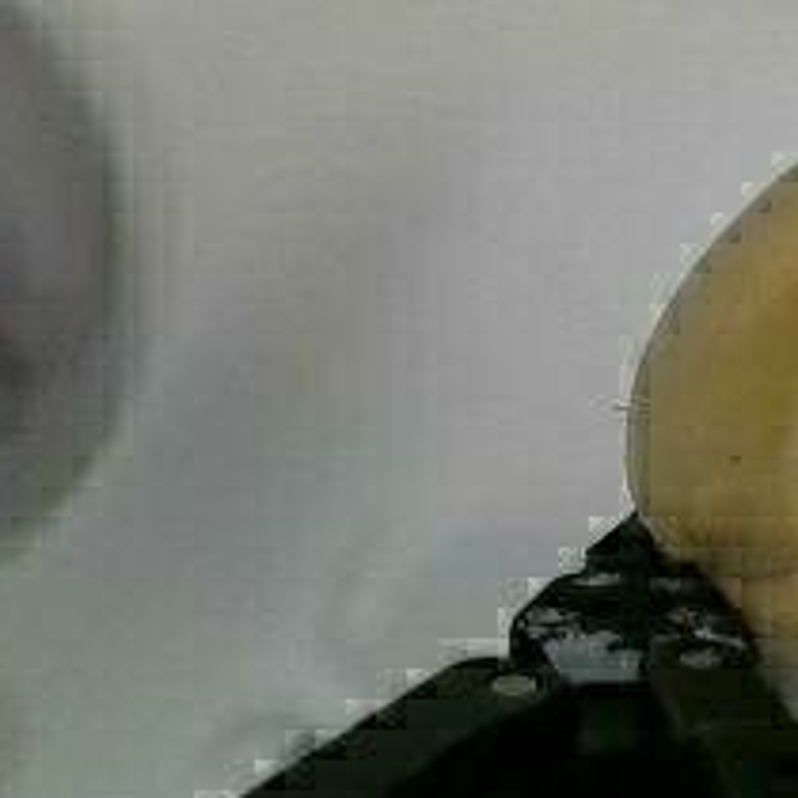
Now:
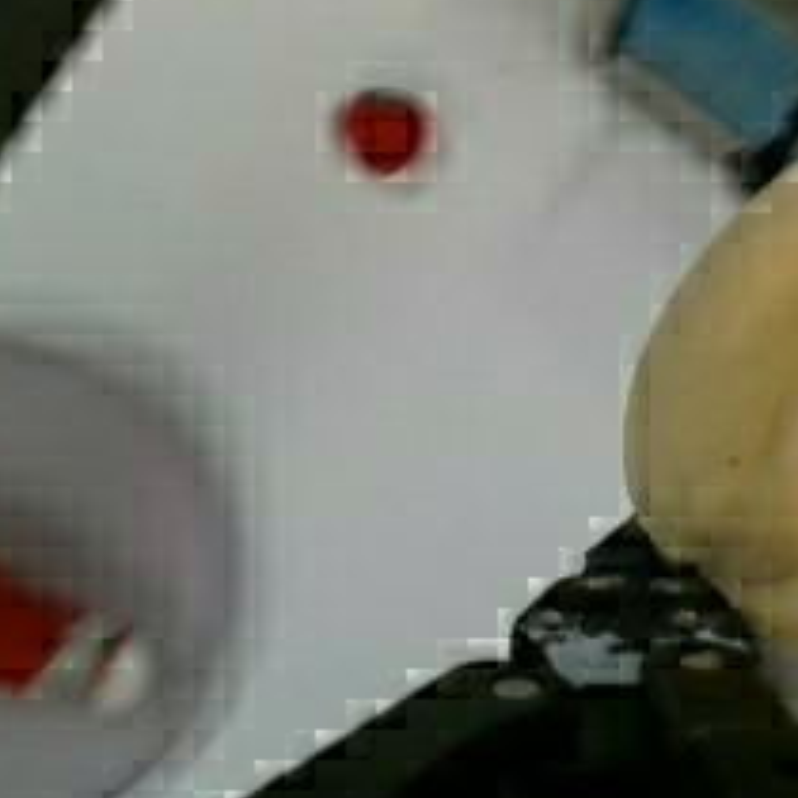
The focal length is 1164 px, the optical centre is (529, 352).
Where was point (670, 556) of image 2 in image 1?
on the gripper
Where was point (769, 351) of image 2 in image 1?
moved
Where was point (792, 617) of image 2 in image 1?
moved
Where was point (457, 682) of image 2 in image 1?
on the gripper
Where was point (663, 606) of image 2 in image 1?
on the gripper
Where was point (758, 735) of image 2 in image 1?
on the gripper
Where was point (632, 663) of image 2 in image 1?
on the gripper
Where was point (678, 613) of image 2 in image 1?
on the gripper
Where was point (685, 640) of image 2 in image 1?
on the gripper
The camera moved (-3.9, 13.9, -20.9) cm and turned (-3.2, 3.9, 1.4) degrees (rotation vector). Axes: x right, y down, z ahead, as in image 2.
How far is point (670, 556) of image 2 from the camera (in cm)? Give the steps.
Same point in image 1: it moves with the camera, so can't triangulate
Depth by eye ≈ 14.4 cm
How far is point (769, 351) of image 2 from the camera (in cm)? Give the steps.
Same point in image 1: it moved, so can't triangulate
Depth by eye ≈ 14.8 cm
